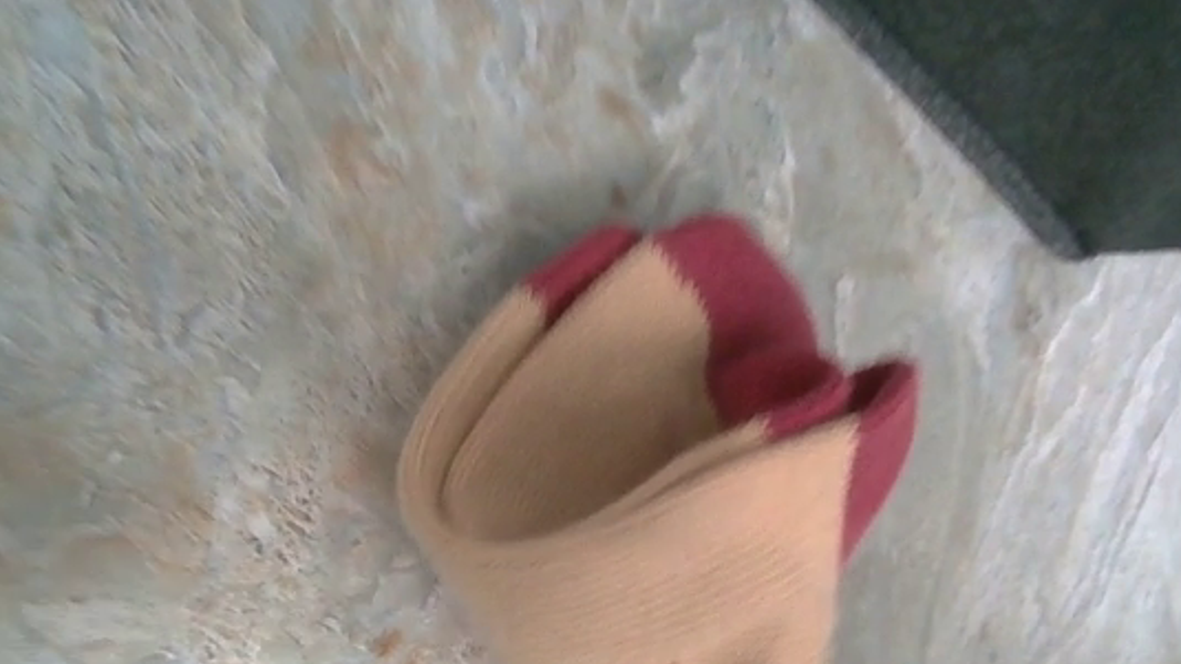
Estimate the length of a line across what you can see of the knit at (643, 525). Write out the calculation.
Actual span ≈ 7.7 cm
Edge pixels: (403, 511), (856, 539)
Apparent span = sqrt((856 - 403)^2 + (539 - 511)^2) = 454 px
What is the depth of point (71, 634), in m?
0.114
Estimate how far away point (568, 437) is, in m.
0.146
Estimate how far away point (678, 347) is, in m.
0.155
